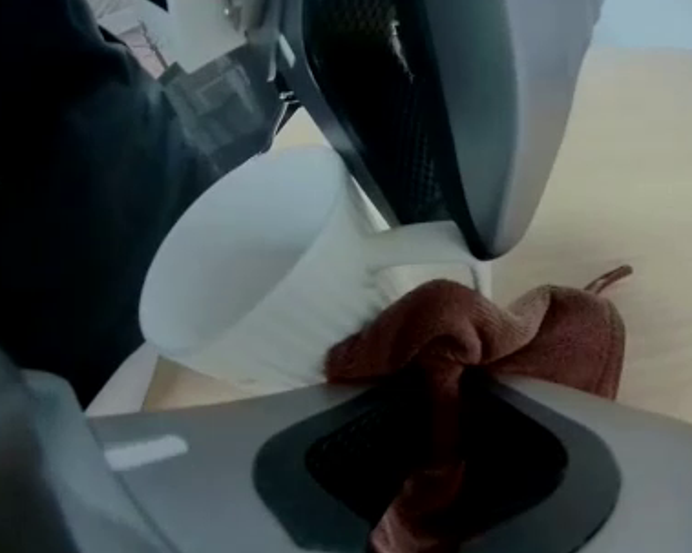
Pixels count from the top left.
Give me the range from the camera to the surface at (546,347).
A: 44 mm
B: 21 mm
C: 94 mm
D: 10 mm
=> C
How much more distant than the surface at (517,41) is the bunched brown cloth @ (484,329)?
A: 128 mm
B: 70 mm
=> B
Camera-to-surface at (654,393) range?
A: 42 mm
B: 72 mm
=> B
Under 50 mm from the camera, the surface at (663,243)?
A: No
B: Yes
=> A
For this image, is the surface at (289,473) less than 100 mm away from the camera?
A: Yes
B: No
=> A
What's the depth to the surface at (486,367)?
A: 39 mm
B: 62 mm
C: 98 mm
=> C
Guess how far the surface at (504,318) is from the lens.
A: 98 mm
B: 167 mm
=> A
